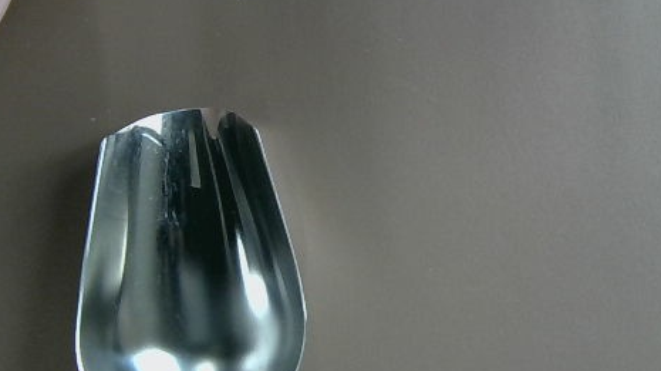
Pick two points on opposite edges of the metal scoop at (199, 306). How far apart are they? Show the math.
True size ≈ 9.9 cm
Edge pixels: (79, 294), (304, 317)
Apparent size = √((304 - 79)² + (317 - 294)²) = 226 px
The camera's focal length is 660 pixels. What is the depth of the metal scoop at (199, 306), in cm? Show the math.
Depth = focal length × true size / apparent size = 660 × 9.9 / 226 = 28.9 cm
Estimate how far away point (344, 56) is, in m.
0.32
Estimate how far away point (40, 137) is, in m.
0.31
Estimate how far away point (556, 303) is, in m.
0.33
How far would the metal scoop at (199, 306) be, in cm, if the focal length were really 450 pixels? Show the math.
Depth = focal length × true size / apparent size = 450 × 9.9 / 226 = 19.7 cm
